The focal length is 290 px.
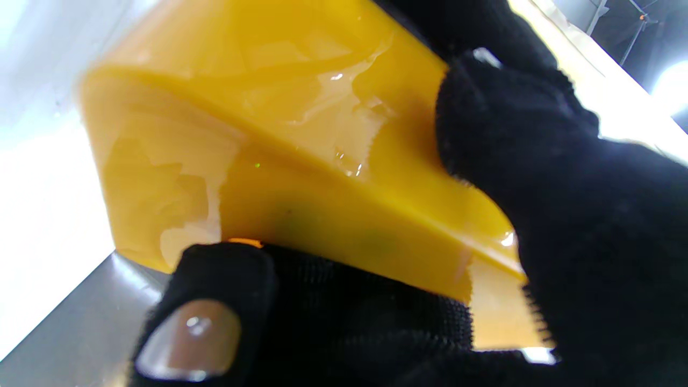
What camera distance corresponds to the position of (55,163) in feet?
0.766

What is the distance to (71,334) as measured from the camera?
425 millimetres

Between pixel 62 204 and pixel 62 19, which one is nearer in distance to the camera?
pixel 62 19

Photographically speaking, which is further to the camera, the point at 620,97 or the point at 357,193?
the point at 620,97

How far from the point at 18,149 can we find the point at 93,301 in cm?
34.9

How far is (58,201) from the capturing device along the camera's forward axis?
269 millimetres

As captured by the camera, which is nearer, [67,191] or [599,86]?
[67,191]

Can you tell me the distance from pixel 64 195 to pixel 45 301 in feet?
0.756

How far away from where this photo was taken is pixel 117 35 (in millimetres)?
199

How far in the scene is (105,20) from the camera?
185 millimetres

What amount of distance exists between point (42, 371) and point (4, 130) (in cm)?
42.9

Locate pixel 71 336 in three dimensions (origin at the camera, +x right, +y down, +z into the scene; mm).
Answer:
(-400, 208, 425)

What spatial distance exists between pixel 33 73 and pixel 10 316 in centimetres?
34.4

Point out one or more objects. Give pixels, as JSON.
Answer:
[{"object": "orange shell", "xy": [242, 150]}]

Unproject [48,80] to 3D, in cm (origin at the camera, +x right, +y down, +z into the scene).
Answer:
(-18.5, -7.2, 18.1)

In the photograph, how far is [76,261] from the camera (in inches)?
15.06

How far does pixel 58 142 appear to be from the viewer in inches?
8.74

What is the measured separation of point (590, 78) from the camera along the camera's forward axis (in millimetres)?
867
